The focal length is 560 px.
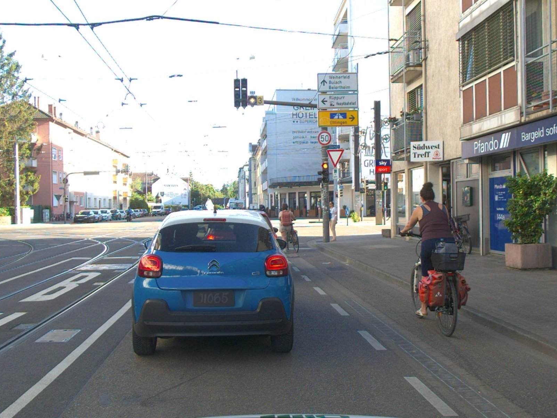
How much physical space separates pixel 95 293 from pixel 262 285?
5358 millimetres

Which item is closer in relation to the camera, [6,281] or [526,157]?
[6,281]

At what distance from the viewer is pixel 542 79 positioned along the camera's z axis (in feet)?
36.5

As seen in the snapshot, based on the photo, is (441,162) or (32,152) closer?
(441,162)

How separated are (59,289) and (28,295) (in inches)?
25.5

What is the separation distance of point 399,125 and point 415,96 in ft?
3.92

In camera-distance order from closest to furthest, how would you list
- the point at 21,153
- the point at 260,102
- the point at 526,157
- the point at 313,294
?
the point at 313,294 → the point at 526,157 → the point at 260,102 → the point at 21,153

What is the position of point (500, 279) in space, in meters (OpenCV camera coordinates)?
(4.03, 1.21, 10.25)

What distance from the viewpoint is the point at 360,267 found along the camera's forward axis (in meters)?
14.3

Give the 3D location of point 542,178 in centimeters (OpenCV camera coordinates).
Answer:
(530, -59, 1133)

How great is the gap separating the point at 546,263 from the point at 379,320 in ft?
17.2

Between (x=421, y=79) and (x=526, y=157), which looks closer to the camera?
(x=526, y=157)

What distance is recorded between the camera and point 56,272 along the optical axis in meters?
13.4

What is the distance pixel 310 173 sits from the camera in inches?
2928

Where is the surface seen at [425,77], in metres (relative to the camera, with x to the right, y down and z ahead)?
(4.98, -4.23, 19.00)

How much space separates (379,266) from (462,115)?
4.64m

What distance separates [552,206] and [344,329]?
22.0 feet

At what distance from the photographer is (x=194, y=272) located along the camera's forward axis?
18.3ft

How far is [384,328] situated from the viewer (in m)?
7.44

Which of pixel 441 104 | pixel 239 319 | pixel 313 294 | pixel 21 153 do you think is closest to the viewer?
pixel 239 319

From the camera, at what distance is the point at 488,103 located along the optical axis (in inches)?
526

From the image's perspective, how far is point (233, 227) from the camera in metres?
5.67

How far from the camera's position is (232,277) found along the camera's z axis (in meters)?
5.58
